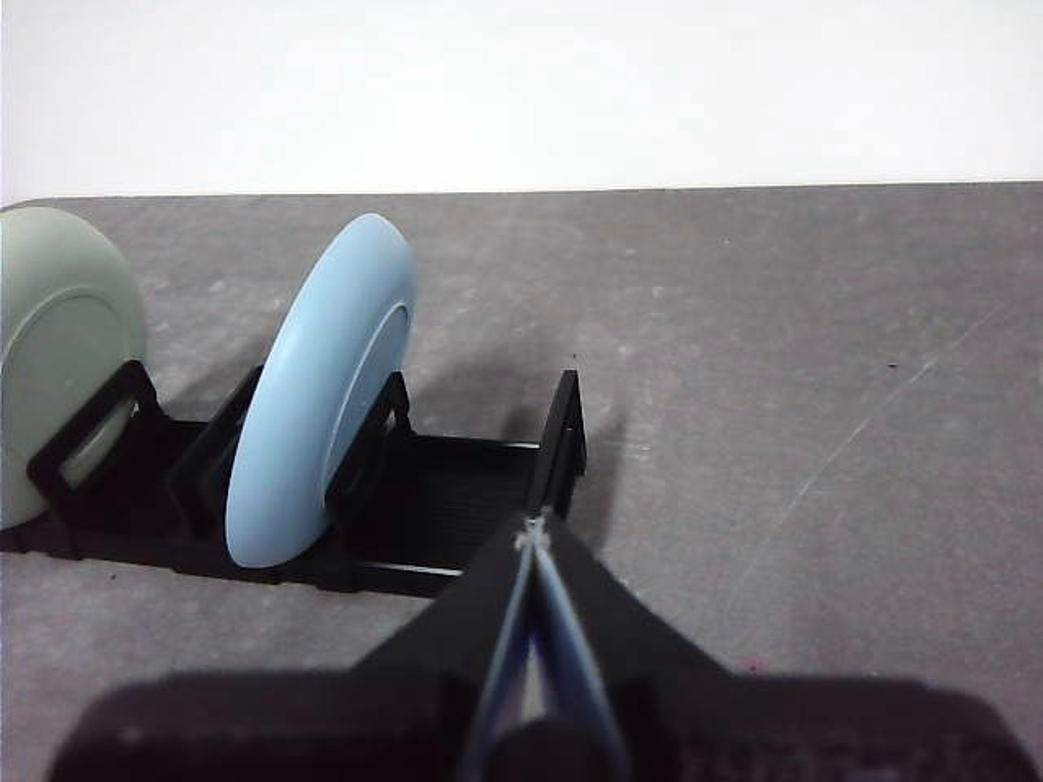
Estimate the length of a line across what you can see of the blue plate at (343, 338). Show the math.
Physical size ≈ 18.4 cm
Edges: (239, 564), (395, 228)
Size in pixels = √((395 - 239)² + (564 - 228)²) = 370 px
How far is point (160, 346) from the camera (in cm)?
64.9
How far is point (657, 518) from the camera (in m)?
0.439
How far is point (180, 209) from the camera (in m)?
0.867
